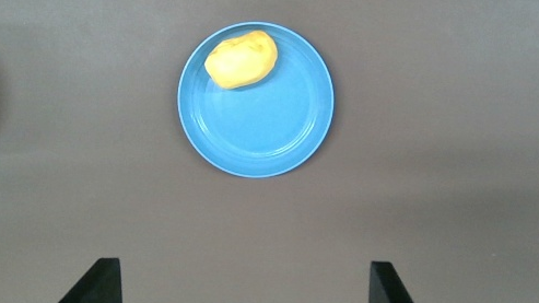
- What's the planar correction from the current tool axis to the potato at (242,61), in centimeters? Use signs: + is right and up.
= -2.8, 8.3
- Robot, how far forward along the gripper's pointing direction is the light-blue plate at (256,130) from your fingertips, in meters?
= 0.398
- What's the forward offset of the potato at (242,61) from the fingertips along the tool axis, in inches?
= 14.0
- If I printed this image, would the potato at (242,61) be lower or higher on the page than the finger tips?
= higher
